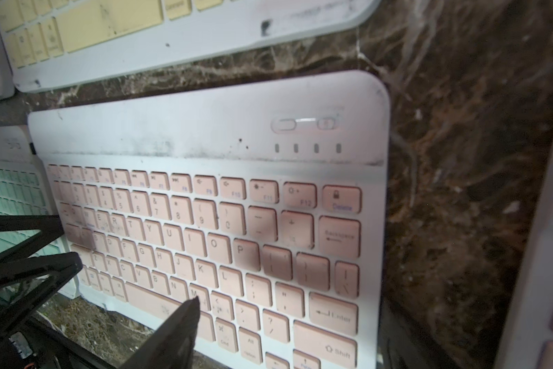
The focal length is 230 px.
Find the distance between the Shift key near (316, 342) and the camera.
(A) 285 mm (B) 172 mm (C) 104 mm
C
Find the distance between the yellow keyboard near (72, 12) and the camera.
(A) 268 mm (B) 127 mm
B
